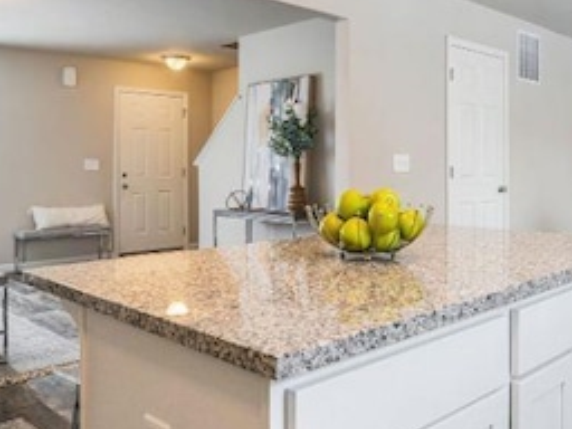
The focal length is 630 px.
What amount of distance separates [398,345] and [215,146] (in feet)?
16.6

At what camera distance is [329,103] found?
4.74m

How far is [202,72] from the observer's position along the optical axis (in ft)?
27.5

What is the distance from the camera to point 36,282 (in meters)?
1.51

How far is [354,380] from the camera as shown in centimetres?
103

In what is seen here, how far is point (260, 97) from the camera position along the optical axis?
529 centimetres

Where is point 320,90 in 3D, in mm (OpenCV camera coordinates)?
(280, -959, 4793)

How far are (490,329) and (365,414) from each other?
40cm

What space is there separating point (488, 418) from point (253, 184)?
163 inches

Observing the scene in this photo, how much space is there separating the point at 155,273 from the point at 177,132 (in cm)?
690

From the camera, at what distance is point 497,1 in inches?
185

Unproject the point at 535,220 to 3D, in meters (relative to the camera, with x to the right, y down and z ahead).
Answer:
(2.34, 0.05, 5.72)

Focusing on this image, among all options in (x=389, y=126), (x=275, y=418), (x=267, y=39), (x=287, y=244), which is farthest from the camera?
(x=267, y=39)

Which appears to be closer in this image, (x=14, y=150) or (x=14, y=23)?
(x=14, y=23)

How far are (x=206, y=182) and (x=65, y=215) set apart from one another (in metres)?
2.03

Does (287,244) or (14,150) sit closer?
(287,244)

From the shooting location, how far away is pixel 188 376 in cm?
110

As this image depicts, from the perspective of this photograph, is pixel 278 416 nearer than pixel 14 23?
Yes

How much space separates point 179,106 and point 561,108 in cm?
468

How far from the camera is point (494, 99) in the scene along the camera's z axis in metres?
5.05

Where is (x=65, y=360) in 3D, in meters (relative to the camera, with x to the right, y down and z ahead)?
(-1.23, 0.82, 3.84)

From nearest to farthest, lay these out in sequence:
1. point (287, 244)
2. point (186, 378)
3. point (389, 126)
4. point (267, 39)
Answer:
point (186, 378) < point (287, 244) < point (389, 126) < point (267, 39)

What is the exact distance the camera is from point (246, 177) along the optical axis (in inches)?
215
